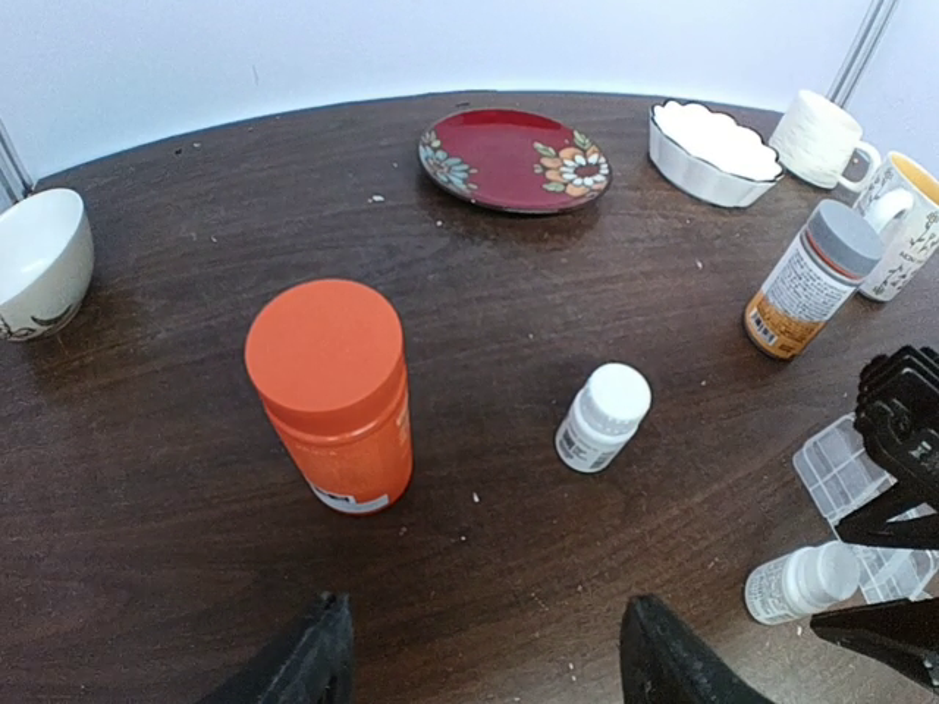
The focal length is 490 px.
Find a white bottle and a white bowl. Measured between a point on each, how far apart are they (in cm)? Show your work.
White bottle: pixel (608, 411), depth: about 20.4 cm
White bowl: pixel (693, 175), depth: about 38.4 cm
Offset across the image: about 22.7 cm
Depth offset = 38.4 - 20.4 = 18.0 cm
Straight-line distance = sqrt(offset across the image^2 + depth offset^2) = sqrt(22.7^2 + 18.0^2) = 29.0 cm
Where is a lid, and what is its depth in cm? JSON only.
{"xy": [324, 348], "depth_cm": 14.8}
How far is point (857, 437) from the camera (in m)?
0.27
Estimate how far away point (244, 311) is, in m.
0.28
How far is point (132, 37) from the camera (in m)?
0.32
